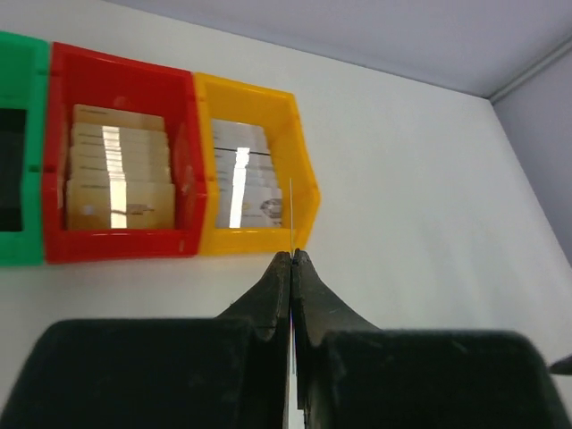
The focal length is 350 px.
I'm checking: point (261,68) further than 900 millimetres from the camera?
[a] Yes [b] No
b
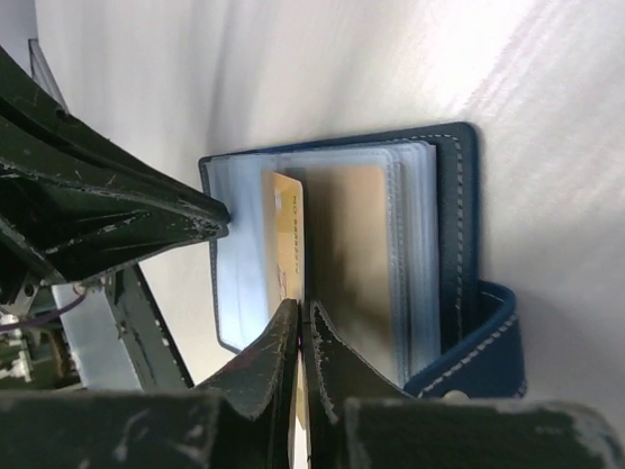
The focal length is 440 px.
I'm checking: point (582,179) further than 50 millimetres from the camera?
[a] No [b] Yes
b
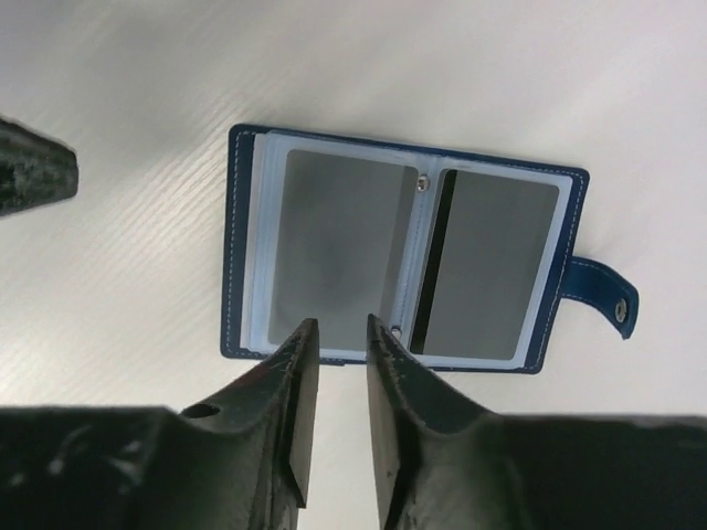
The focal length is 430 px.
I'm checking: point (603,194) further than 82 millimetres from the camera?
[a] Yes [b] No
a
